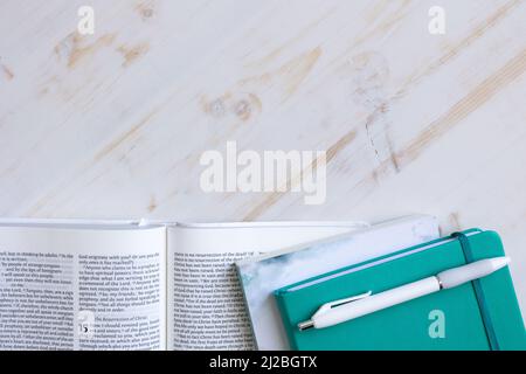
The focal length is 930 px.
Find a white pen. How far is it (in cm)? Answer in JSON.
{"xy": [399, 295], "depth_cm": 59.9}
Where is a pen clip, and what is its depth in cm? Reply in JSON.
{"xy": [340, 303], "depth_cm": 59.8}
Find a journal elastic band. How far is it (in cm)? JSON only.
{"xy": [478, 291], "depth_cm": 61.8}
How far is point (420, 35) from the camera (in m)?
0.624
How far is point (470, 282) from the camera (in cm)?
61.7
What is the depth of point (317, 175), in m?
0.630
